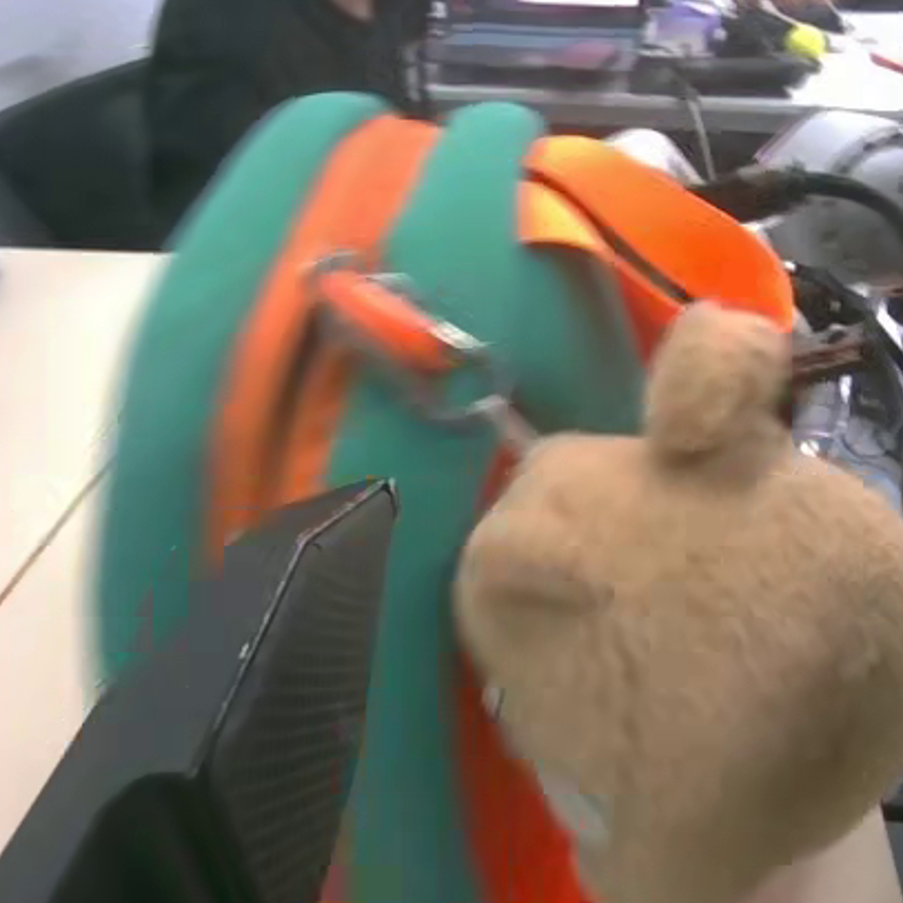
1. Estimate the tan plush bear's real width, not how big it looks in the image. I need it in meters.
Just about 0.066 metres.
2. How far does the tan plush bear lie from the point of view of this shot? I need it in meters.
It's 0.118 metres away.
